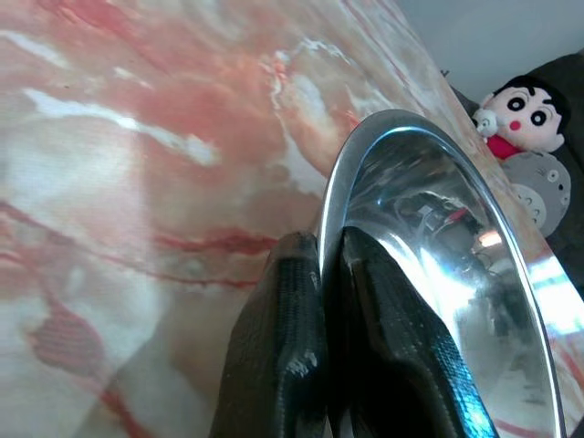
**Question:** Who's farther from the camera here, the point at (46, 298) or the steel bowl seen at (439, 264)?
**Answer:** The steel bowl seen at (439, 264).

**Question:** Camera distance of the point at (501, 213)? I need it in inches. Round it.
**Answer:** 8 inches.

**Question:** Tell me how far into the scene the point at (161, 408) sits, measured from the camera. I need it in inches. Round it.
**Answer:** 4 inches.

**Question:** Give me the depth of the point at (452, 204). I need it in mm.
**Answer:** 187 millimetres.

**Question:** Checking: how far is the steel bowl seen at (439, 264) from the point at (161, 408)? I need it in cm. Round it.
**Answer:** 15 centimetres.

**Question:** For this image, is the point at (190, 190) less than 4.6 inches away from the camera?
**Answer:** No.

